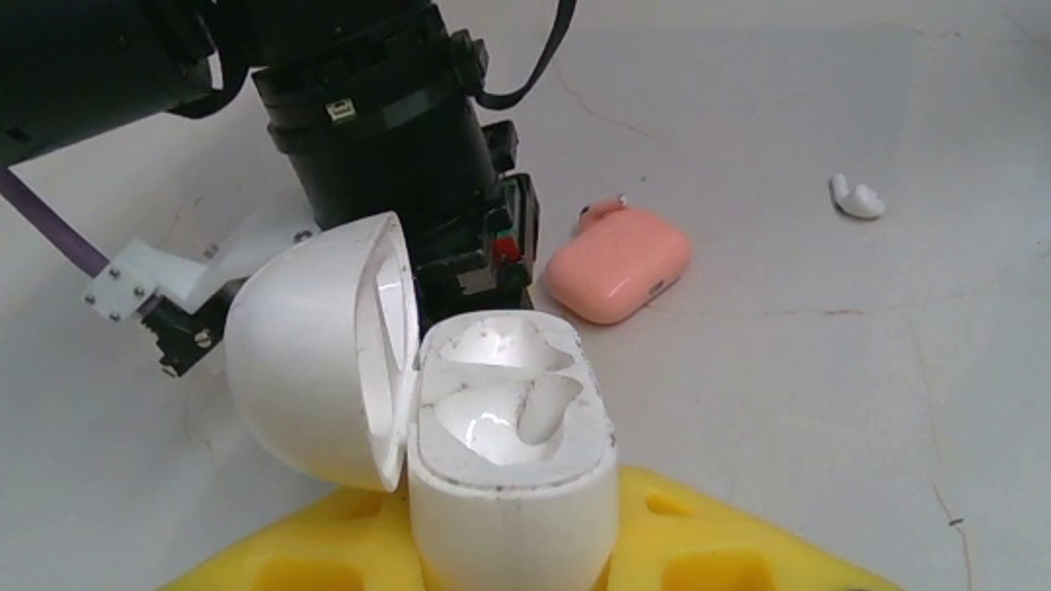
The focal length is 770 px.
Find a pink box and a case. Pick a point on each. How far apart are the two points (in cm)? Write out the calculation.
Pink box: pixel (622, 264), depth ≈ 31.6 cm
Case: pixel (507, 572), depth ≈ 6.6 cm
Gap in the image plane ≈ 5.0 cm
Depth gap = 31.6 - 6.6 = 25.0 cm
Straight-line distance = √(gap in the image plane² + depth gap²) = √(5.0² + 25.0²) = 25.5 cm
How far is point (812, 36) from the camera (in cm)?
47.1
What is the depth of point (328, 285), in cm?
7.2
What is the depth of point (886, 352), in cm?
28.1
